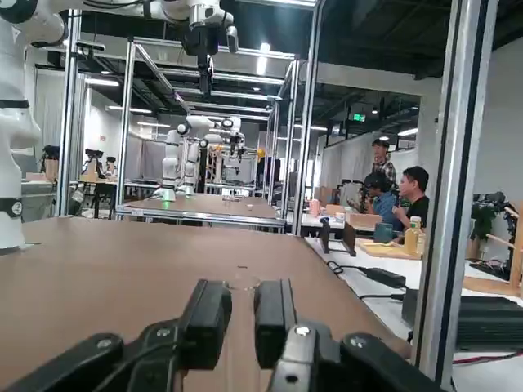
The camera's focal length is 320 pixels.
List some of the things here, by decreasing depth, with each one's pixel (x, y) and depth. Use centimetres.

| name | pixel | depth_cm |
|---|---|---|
| cardboard box | [29, 176] | 393.6 |
| wooden board | [197, 202] | 309.7 |
| cardboard box | [331, 209] | 289.5 |
| pink cup | [315, 205] | 277.5 |
| black stand | [349, 233] | 140.9 |
| wooden board | [372, 248] | 138.8 |
| wooden rack | [511, 287] | 97.4 |
| black power adapter | [392, 280] | 90.3 |
| wooden board | [85, 278] | 73.0 |

